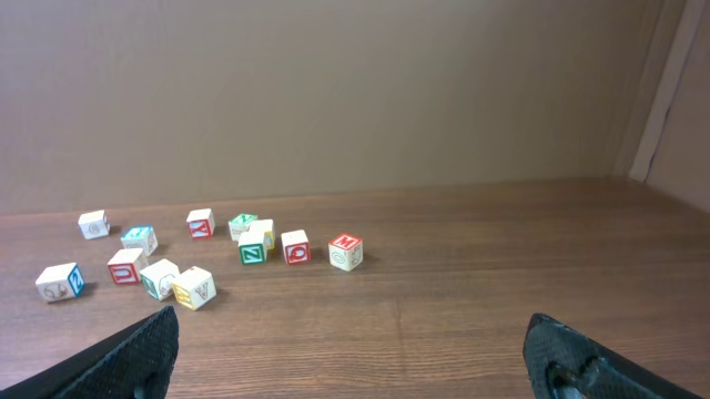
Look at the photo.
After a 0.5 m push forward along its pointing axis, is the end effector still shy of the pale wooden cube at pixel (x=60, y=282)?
No
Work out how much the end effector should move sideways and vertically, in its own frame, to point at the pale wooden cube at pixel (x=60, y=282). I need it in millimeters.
Left: 322 mm, down: 175 mm
